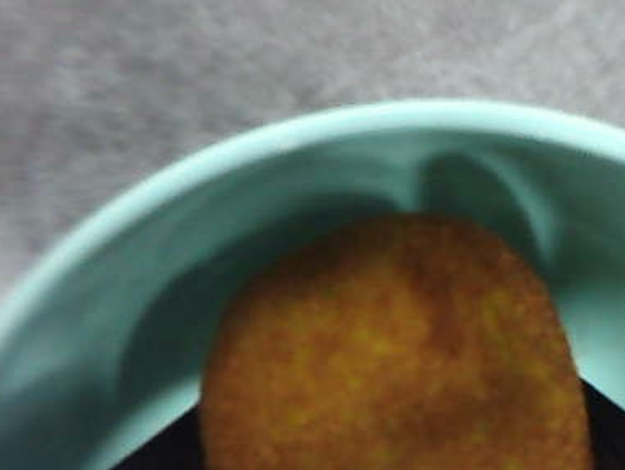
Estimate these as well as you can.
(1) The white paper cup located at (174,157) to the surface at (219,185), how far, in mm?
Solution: I'd need a view that shows the white paper cup, and this one doesn't.
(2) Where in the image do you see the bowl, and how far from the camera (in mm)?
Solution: (69,273), 96 mm
